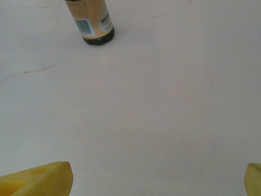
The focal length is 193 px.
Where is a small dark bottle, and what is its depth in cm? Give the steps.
Position in the image: (91, 14)
Endpoints: (73, 17), (106, 6)
Apparent size = √((106 − 73)² + (17 − 6)²) = 35 px
True size ≈ 4.2 cm
Distance = focal length × true size ÷ apparent size = 193 × 4.2 ÷ 35 = 23.2 cm
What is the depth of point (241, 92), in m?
0.185
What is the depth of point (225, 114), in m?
0.173
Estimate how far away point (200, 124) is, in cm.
17.1
